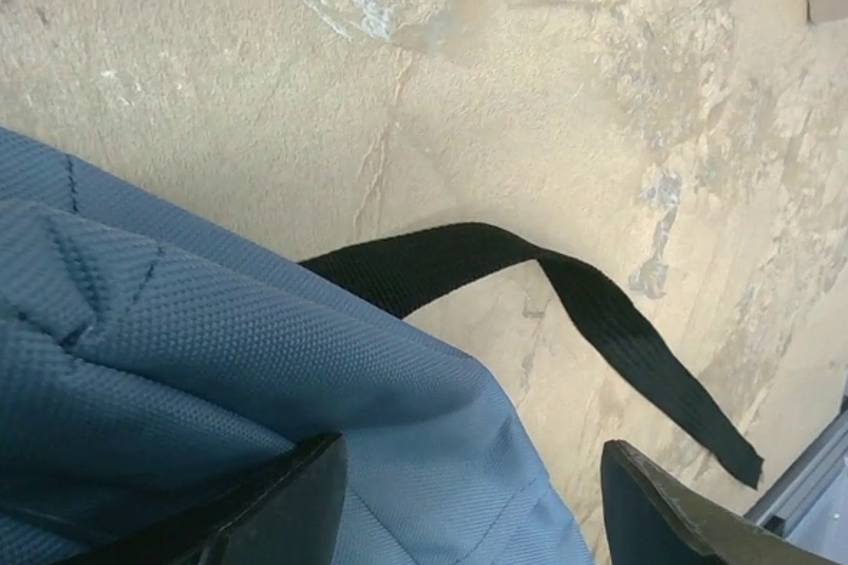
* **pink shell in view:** no
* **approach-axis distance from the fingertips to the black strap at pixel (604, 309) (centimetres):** 10.7
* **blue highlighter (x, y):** can't see any blue highlighter
